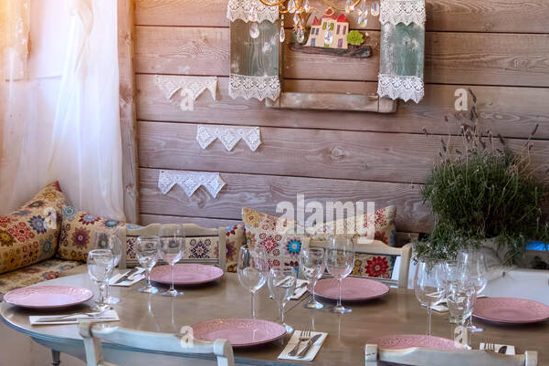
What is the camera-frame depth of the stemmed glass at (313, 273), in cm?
308.4
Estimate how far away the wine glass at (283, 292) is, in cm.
299.4
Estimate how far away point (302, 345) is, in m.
2.824
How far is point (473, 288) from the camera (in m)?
2.969
